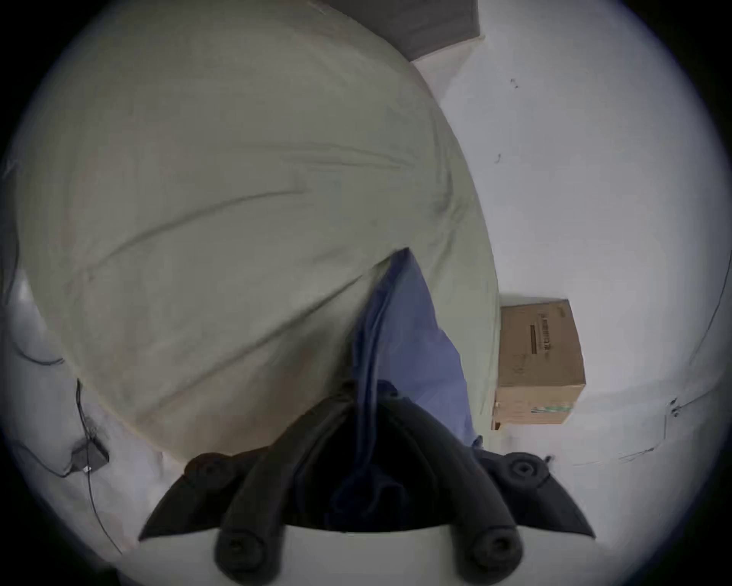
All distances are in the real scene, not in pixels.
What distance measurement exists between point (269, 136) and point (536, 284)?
1.45 metres

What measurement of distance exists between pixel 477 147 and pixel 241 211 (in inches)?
43.47

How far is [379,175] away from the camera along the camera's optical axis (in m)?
0.17

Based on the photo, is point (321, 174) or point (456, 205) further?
point (456, 205)

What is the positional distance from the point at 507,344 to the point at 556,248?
2.005 ft

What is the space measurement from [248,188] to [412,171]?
0.22 metres

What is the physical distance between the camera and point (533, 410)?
2.795 ft

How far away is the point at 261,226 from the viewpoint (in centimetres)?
8.3

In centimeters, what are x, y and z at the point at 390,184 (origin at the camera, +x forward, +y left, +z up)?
(18.5, -2.3, 10.2)

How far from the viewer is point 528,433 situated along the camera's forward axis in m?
1.05

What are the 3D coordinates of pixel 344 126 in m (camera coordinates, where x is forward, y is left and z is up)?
(0.137, 0.017, 0.132)

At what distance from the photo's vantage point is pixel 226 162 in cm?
6.8

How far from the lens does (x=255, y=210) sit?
3.16 inches

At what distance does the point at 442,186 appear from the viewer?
1.086 ft

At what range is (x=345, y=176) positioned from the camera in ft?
0.44

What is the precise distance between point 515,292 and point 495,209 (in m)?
0.55

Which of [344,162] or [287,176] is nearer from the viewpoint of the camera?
[287,176]

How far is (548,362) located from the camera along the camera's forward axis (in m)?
0.82

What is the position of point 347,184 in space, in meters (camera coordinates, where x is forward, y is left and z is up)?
(0.134, 0.012, 0.074)

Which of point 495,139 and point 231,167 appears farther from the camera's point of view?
point 495,139

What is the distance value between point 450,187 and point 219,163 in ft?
1.39

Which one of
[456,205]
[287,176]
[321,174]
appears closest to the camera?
[287,176]

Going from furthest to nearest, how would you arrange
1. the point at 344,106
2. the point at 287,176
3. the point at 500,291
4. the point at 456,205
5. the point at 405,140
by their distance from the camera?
the point at 500,291
the point at 456,205
the point at 405,140
the point at 344,106
the point at 287,176
